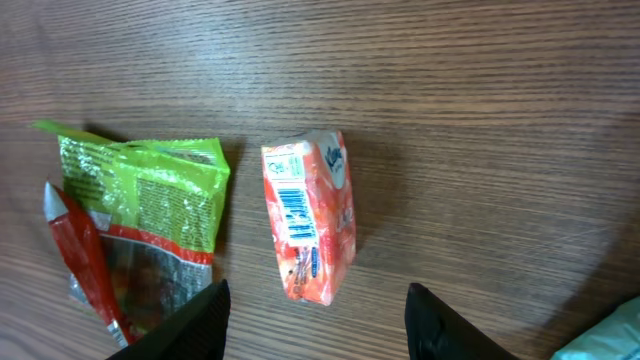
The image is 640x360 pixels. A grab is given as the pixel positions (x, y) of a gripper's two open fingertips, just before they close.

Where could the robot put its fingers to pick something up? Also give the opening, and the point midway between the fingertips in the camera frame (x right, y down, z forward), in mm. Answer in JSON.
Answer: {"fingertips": [[259, 195], [387, 205]], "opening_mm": 68, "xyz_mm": [1, 11, 164]}

